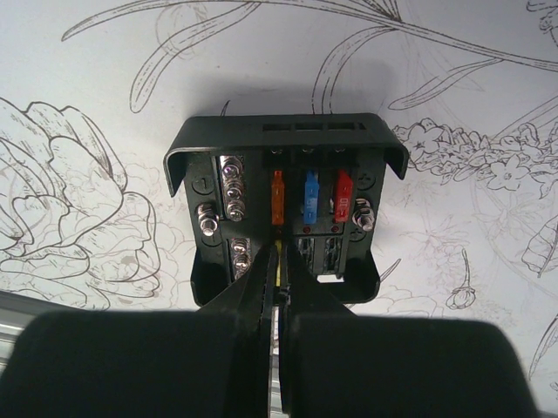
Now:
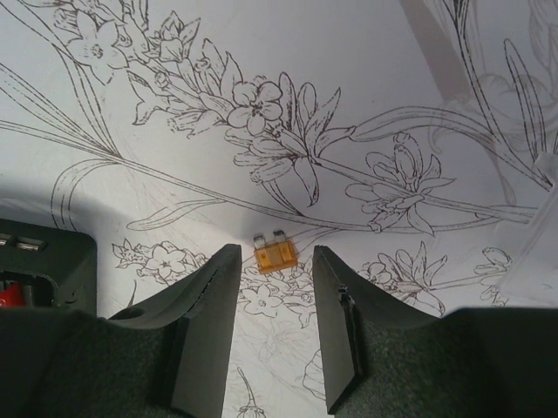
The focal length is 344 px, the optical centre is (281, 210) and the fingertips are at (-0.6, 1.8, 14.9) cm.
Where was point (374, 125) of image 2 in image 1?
out of view
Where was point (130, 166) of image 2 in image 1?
[408, 31]
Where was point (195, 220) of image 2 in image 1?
[464, 89]
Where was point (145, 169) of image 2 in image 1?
[424, 32]
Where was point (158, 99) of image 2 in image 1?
out of view
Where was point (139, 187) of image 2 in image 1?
[413, 56]
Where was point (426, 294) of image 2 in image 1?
out of view
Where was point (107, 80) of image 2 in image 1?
out of view
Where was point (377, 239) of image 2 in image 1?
out of view
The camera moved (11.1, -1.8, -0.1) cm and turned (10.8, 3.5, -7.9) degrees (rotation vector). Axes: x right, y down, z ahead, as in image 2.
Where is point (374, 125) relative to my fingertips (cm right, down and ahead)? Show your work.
In image 1: out of view, so can't triangulate
Depth ≈ 14.0 cm
Right of the camera = (x - centre x) · depth / focal length = (374 - 281) · 14.0 / 344 = 3.8 cm
Down from the camera = (y - centre y) · depth / focal length = (125 - 210) · 14.0 / 344 = -3.5 cm
Offset = (right, down, depth) - fingertips = (3.8, -3.5, 14.0) - (-0.6, 1.8, 14.9) = (4.4, -5.3, -0.9) cm
Between the fingers? no
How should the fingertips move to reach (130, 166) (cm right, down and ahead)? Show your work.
In image 1: (408, 31)
Lens distortion: small
With the camera's turn undone = (408, 31) rotated by (-10.8, -3.5, 7.9) degrees = (394, 125)
Shift in x = 394 - 130 = 264 px
Pixels from centre = 394 - 281 = 113 px
Depth = (focal length · move right - pixels from centre · move ahead) / shift = (344 · 11.1 - 113 · (-0.1)) / 264 = (3818.4 - (-11.3)) / 264 = 3829.7 / 264 = 14.5 cm
Right of the camera = (x - centre x) · depth / focal length = (130 - 281) · 14.5 / 344 = -6.4 cm
Down from the camera = (y - centre y) · depth / focal length = (166 - 210) · 14.5 / 344 = -1.9 cm
Offset = (right, down, depth) - fingertips = (-6.4, -1.9, 14.5) - (-0.6, 1.8, 14.9) = (-5.8, -3.7, -0.4) cm
Between the fingers? no
